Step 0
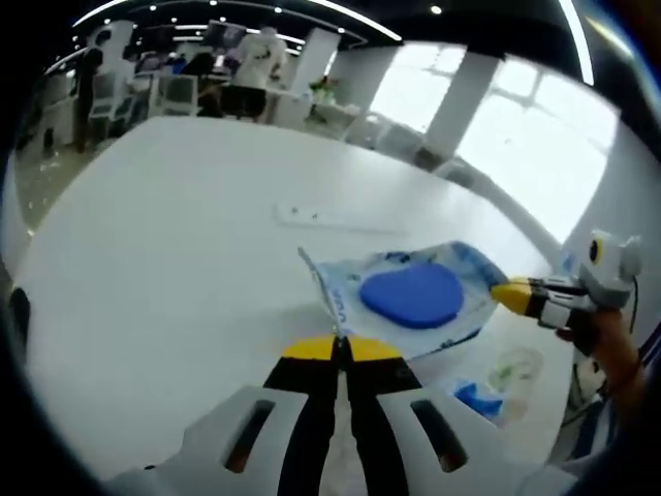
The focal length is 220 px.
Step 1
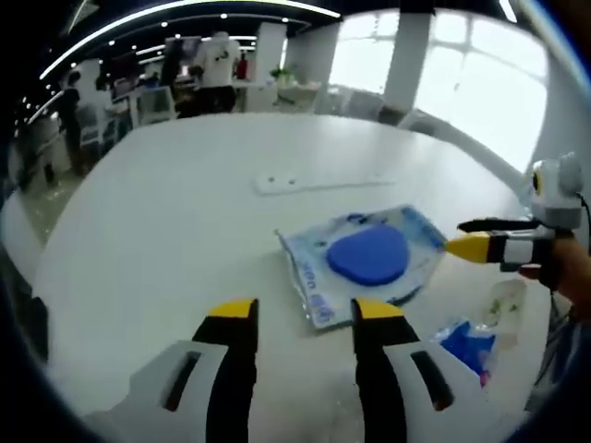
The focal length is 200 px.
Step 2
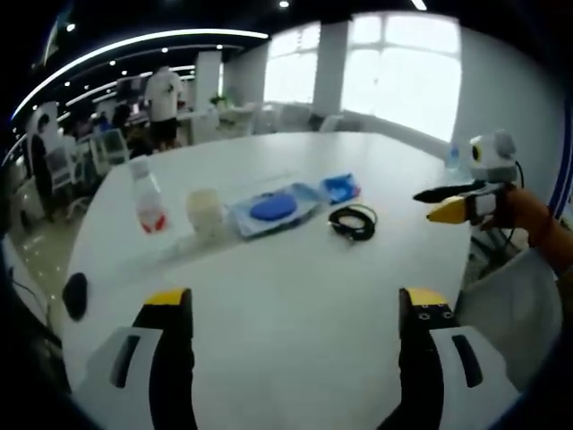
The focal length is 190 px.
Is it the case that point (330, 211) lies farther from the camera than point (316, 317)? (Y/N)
Y.
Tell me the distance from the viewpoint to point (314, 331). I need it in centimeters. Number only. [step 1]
14.6
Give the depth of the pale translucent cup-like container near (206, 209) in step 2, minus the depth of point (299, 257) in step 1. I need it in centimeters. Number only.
9.3
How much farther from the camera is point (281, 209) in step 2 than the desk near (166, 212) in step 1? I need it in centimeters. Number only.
18.3
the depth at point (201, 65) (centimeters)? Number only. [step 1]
148.1
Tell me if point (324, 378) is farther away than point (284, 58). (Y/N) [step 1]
N.
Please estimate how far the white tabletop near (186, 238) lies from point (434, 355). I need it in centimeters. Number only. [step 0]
31.8
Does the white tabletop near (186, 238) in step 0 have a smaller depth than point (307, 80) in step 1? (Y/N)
Y.
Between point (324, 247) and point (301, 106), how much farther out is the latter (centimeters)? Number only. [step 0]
210.7
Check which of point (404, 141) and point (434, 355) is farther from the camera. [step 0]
point (404, 141)
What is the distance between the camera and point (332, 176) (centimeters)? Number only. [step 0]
50.3
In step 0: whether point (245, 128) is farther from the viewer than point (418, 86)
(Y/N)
N.
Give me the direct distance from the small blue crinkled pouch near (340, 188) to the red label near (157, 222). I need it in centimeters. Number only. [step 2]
44.9
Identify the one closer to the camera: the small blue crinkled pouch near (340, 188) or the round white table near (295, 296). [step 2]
round white table
